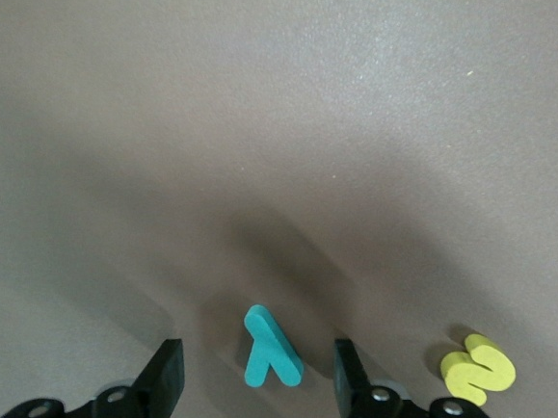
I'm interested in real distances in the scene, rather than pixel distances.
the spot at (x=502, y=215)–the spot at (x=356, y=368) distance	7.5 centimeters
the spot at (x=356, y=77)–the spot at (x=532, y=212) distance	7.7 centimeters
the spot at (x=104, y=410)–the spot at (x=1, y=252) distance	10.6 centimeters
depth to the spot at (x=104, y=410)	10.4 centimeters
